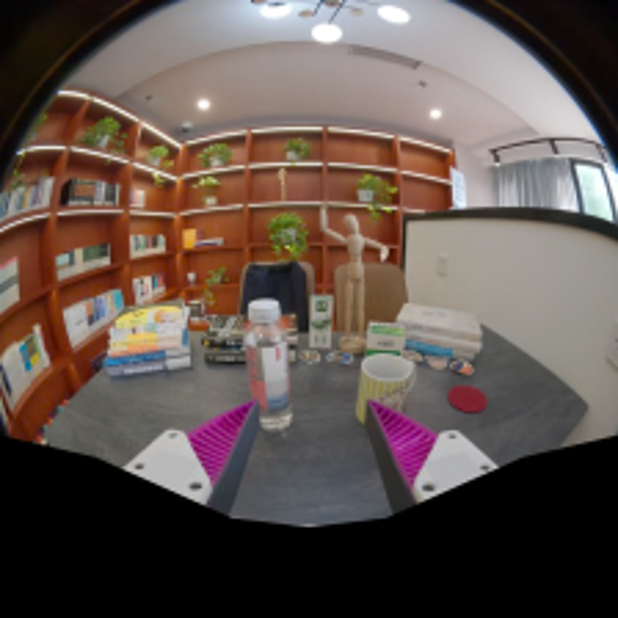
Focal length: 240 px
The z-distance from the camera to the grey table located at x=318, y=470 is 0.26 m.
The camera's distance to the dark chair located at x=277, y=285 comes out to 1.21 m.
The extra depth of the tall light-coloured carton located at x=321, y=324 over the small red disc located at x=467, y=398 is 0.22 m.
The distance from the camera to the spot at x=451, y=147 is 2.12 m.
